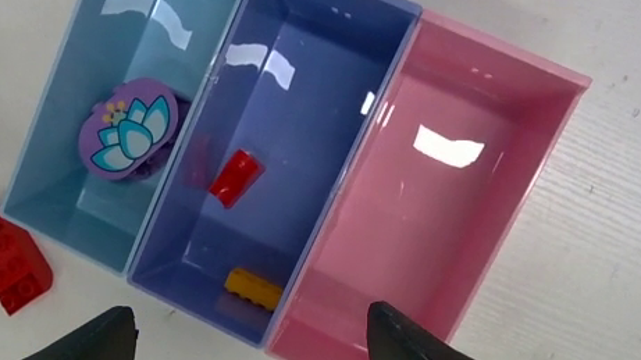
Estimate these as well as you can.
Along the gripper's forward direction, how far do the fingertips have left to the orange-yellow brick at (244, 282)? Roughly is fine. Say it as you would aloud. one hundred one millimetres
Estimate how much forward motion is left before the fingertips come level with the pink bin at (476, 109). Roughly is fine. Say it as you would aloud. one hundred sixty-three millimetres
Work out how far the small red lego at (6, 253) is from the camera's viewpoint. Roughly is fine. Say it as you would aloud. three hundred thirty-three millimetres
In this picture, the pink bin is left of the gripper or right? right
Sideways distance, fingertips to the orange-yellow brick at (244, 282)? Roughly is fine. Say it as you would aloud. left by nine millimetres
